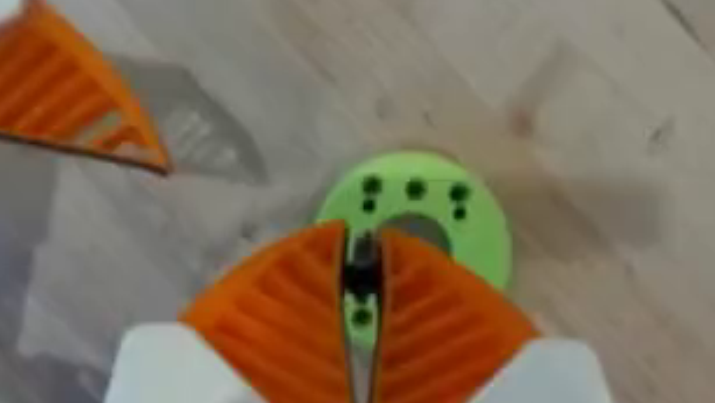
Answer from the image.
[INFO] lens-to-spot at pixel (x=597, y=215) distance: 15.7 in
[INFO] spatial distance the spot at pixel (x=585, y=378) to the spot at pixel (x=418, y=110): 10.9 in
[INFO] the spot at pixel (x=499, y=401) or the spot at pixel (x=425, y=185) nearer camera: the spot at pixel (x=499, y=401)
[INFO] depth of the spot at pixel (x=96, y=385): 15.8 in
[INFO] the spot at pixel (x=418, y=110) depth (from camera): 15.6 in
